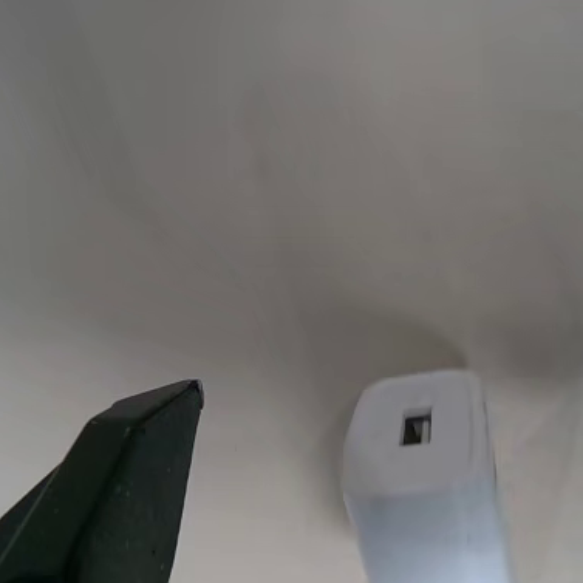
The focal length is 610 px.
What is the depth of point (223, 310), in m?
0.12
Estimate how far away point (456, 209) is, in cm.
10.8
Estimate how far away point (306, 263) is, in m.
0.12
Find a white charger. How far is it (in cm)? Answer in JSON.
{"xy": [427, 540], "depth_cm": 9.7}
